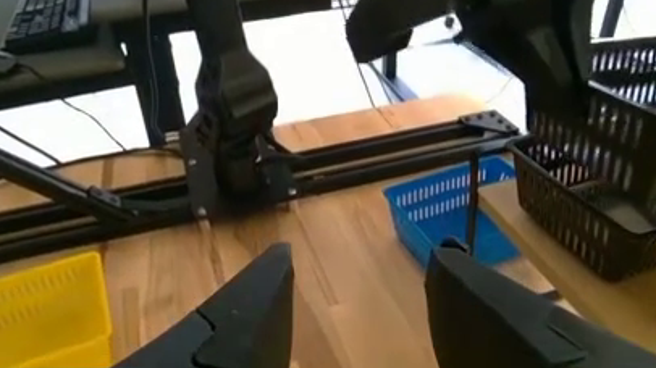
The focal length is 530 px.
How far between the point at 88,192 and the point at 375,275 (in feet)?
1.071

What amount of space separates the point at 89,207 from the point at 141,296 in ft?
0.406

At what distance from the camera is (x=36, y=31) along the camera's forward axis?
35.26 inches

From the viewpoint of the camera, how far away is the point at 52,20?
939 millimetres

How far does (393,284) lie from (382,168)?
7.43 inches

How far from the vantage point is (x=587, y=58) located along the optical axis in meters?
0.310

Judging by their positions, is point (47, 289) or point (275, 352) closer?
point (275, 352)

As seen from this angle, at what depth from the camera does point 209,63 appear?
0.529 metres

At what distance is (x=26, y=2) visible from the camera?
3.430 ft

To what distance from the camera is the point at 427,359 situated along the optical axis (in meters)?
0.460

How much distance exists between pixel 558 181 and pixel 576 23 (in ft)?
0.330

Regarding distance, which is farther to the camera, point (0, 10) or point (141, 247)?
point (0, 10)

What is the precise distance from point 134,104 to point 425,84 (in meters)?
1.941

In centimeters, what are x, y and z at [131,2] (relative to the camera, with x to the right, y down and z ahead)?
(-32.4, -30.0, 84.6)

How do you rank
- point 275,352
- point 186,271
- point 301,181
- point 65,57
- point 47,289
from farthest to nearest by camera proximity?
point 65,57, point 301,181, point 186,271, point 47,289, point 275,352

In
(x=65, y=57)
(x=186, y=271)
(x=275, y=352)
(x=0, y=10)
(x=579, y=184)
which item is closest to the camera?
(x=275, y=352)

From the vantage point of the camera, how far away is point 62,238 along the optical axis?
581 mm

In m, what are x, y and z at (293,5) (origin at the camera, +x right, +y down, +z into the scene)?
(-0.064, -0.328, 0.952)

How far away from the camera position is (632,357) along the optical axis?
0.063 m

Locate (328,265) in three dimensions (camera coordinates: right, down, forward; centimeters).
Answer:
(0.1, 8.6, 55.7)

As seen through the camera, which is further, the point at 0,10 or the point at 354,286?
the point at 0,10

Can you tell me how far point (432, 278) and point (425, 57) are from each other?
2959 mm

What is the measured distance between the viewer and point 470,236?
0.450 metres
